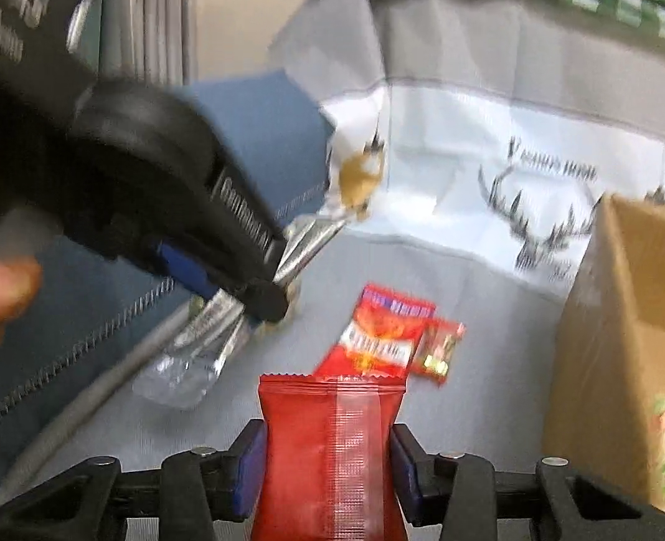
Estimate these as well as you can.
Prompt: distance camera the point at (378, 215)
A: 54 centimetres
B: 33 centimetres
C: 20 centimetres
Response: A

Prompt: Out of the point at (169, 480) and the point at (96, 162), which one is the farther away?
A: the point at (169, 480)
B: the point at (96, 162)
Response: B

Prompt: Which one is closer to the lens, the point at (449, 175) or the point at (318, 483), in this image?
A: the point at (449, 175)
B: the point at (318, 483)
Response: B

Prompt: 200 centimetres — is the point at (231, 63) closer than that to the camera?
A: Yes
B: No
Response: A

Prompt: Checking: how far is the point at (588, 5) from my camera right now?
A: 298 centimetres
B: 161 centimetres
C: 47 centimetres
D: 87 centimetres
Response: C

